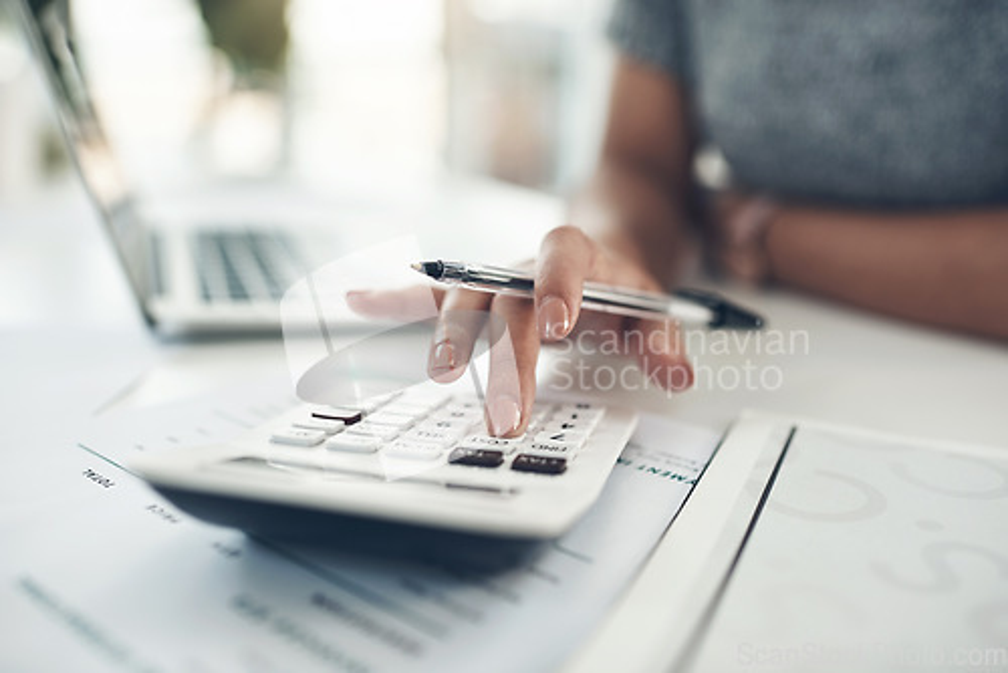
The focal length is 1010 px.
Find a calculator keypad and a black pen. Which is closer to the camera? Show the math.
Calculator keypad: pixel (444, 432), depth ≈ 38.0 cm
Black pen: pixel (601, 297), depth ≈ 42.4 cm
Depths: 38.0 < 42.4
Closer to the camera: calculator keypad
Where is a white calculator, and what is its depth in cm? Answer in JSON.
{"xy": [402, 466], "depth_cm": 34.6}
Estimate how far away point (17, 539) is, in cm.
34.3
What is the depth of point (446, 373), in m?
0.43
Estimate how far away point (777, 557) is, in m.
0.34
